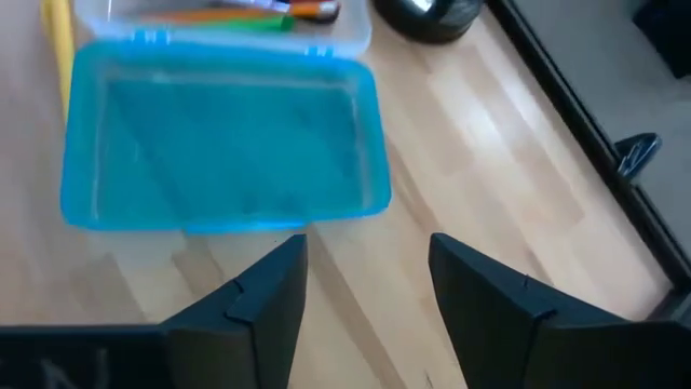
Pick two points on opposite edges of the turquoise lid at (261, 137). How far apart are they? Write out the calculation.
True size ≈ 21.7 cm
Edges: (67, 133), (383, 140)
Size in the image = √((383 − 67)² + (140 − 133)²) = 316 px
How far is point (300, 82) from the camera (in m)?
0.305
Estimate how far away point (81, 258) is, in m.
0.230
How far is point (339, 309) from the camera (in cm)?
27.0
